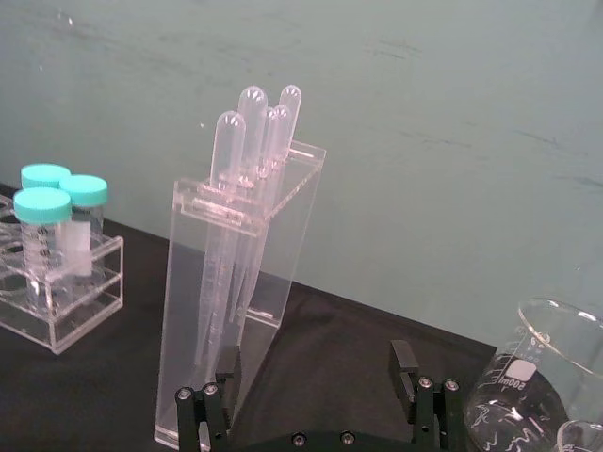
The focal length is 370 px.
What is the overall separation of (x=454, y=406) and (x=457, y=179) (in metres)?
0.654

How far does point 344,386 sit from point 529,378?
0.157 metres

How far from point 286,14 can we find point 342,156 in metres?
0.279

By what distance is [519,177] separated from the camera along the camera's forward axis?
0.678m

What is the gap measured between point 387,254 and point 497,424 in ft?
1.659

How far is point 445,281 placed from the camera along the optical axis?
808 mm

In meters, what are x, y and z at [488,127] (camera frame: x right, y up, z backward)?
(0.336, 0.178, -0.658)

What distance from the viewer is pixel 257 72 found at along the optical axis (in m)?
0.721

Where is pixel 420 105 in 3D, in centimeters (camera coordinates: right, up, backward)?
(21.9, 22.1, -67.2)

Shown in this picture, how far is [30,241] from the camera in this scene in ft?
0.865

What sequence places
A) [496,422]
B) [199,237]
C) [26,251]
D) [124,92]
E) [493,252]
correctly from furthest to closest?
[124,92] → [493,252] → [496,422] → [26,251] → [199,237]

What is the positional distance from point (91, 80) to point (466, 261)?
35.43 inches

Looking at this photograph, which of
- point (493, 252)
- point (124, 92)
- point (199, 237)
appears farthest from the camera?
point (124, 92)

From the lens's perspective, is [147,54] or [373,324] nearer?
[373,324]

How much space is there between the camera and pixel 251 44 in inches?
27.71

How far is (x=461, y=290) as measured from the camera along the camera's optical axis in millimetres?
808

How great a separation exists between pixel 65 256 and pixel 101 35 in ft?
2.231

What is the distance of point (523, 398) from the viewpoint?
33.1 centimetres

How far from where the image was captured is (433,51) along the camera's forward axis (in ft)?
2.073

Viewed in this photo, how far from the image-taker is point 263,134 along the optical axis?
0.694 ft

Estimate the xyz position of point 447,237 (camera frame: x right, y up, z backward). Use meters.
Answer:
(0.303, -0.022, -0.764)

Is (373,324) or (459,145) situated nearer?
(373,324)

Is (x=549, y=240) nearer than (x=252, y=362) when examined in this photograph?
No
